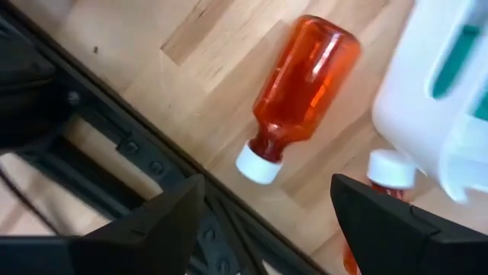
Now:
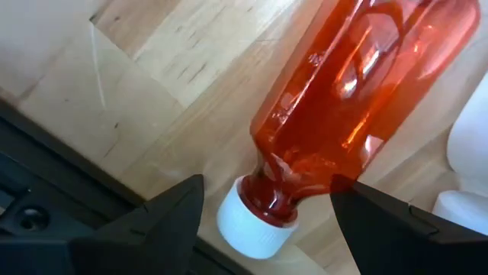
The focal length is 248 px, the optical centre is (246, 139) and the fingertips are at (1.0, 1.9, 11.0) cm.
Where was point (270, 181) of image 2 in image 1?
[265, 137]
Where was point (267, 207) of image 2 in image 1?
[264, 152]
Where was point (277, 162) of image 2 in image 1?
[268, 124]
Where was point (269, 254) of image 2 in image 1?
[268, 181]
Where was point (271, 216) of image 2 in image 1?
[267, 157]
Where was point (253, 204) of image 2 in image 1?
[257, 151]
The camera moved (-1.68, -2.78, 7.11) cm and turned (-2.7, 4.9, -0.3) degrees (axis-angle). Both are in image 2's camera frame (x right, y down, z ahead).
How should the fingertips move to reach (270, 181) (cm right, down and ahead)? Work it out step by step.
In image 1: (265, 137)
Lens distortion: small
Without the rotation = (265, 137) rotated by (2.7, -4.9, 0.3) degrees = (244, 125)
Parallax in y = 125 − 181 = -56 px
Pixels from centre = 125 − 139 = -14 px
Depth = (focal length × move down − pixels from centre × move ahead) / parallax = (248 × (-2.78) − (-14) × 7.11) / (-56) = (-689.44 − (-99.54)) / (-56) = -589.9 / (-56) = 10.5 cm
Right of the camera = (x − centre x) × depth / focal length = (270 − 246) × 10.5 / 248 = 1.0 cm
Down from the camera = (y − centre y) × depth / focal length = (181 − 139) × 10.5 / 248 = 1.8 cm
From the fingertips = (right, down, depth) − fingertips = (1.0, 1.8, 10.5) − (1.0, 1.9, 11.0) = (0.0, -0.1, -0.5) cm
Would closing now pinch that exact spot? yes
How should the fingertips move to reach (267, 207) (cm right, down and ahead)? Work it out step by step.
In image 1: (264, 152)
Lens distortion: small
Without the rotation = (264, 152) rotated by (2.7, -4.9, 0.3) degrees = (243, 140)
Parallax in y = 140 − 207 = -67 px
Pixels from centre = 140 − 139 = 1 px
Depth = (focal length × move down − pixels from centre × move ahead) / parallax = (248 × (-2.78) − 1 × 7.11) / (-67) = (-689.44 − 7.11) / (-67) = -696.55 / (-67) = 10.4 cm
Right of the camera = (x − centre x) × depth / focal length = (267 − 246) × 10.4 / 248 = 0.9 cm
Down from the camera = (y − centre y) × depth / focal length = (207 − 139) × 10.4 / 248 = 2.9 cm
From the fingertips = (right, down, depth) − fingertips = (0.9, 2.9, 10.4) − (1.0, 1.9, 11.0) = (-0.1, 1.0, -0.6) cm
Would closing now pinch that exact spot? yes
